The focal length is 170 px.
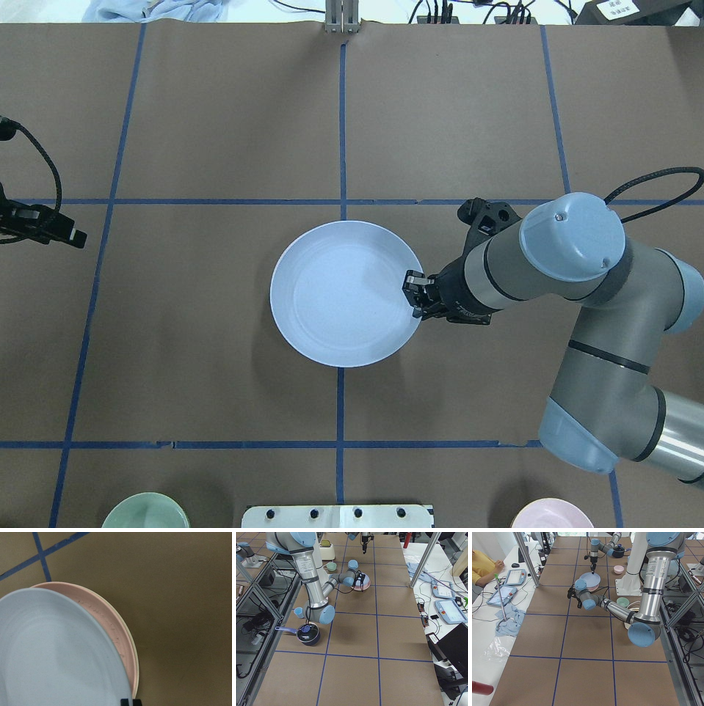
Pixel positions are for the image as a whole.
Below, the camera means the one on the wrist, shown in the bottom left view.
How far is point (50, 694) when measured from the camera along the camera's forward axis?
0.198 meters

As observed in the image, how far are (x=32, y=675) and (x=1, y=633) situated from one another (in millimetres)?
66

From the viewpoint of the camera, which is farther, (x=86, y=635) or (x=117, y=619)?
(x=117, y=619)

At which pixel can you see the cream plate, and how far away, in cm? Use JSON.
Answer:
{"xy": [136, 658], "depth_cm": 21.3}

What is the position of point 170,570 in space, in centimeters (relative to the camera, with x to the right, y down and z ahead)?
(7.0, -6.2, 21.6)

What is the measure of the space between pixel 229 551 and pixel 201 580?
44 mm

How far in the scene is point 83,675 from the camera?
0.613 ft

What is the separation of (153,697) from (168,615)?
0.118 m

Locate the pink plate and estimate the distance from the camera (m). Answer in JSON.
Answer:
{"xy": [105, 623], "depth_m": 0.227}

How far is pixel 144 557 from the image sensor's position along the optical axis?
0.225m

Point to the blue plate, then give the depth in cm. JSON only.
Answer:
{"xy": [54, 655], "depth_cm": 19.5}

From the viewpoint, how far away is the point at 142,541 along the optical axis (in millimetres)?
224

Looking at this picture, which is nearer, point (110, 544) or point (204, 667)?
point (204, 667)

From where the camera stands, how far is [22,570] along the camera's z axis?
29.1 centimetres

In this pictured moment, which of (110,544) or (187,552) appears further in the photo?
(110,544)

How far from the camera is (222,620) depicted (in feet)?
0.665

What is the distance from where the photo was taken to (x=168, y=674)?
0.227m

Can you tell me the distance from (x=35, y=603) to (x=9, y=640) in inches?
2.49

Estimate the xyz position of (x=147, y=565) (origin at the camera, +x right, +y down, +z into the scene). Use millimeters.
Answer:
(42, -71, 224)

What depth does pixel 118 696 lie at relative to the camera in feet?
0.584
